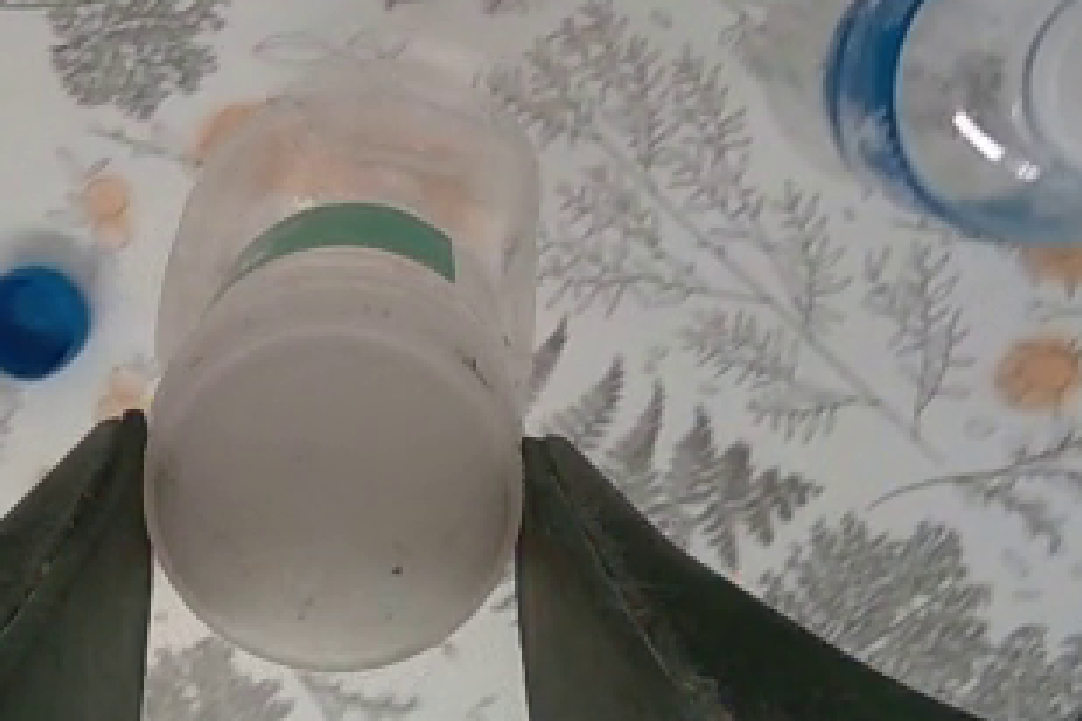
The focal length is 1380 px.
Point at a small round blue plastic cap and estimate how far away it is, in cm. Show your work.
Position in the image: (36, 316)
Endpoints: (31, 267), (31, 379)
Size in pixels = 379 − 267 = 112 px
Physical size ≈ 3.1 cm
Depth = focal length × physical size ÷ size in pixels = 1380 × 3.1 ÷ 112 = 38.2 cm
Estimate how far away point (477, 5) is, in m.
0.361
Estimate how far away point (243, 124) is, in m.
0.372
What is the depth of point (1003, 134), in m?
0.231
